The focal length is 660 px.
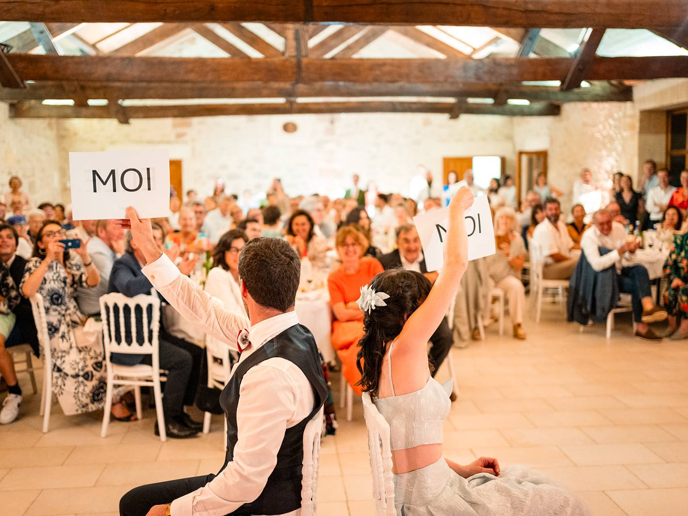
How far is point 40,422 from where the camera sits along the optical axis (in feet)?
13.0

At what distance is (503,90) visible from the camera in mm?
9376

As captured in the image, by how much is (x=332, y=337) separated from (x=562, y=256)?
370 centimetres

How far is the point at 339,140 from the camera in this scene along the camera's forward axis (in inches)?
570

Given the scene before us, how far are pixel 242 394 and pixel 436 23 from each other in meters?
4.10

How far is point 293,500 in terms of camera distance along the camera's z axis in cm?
162

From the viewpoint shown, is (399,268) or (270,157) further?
(270,157)

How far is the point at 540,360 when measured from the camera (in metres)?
5.25

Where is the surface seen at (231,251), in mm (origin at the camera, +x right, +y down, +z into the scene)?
(-642, -37, 3745)

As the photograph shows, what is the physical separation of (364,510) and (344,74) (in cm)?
572

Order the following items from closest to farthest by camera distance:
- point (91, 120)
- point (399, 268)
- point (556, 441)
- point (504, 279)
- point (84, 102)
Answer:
point (399, 268) → point (556, 441) → point (504, 279) → point (84, 102) → point (91, 120)

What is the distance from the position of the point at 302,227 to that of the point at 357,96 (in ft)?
15.8

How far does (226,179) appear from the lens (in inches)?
567

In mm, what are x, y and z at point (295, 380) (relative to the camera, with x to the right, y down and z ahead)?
(-114, 289, 1548)

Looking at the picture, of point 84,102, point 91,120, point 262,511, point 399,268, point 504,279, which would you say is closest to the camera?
point 262,511

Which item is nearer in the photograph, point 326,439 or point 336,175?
point 326,439

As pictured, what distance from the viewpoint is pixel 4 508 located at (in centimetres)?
287

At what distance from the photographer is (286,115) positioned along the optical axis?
561 inches

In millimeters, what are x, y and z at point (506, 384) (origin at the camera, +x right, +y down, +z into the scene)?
(1147, 892, 4645)

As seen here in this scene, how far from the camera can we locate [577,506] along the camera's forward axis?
176cm

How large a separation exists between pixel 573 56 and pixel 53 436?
6.43m

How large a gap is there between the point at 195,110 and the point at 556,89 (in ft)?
20.7

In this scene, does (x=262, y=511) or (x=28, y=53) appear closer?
(x=262, y=511)
